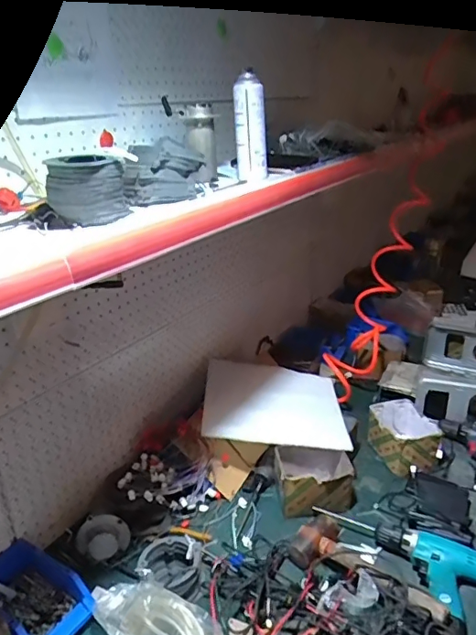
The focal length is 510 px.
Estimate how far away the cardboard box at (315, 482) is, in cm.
104.0
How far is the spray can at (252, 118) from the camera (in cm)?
84.7
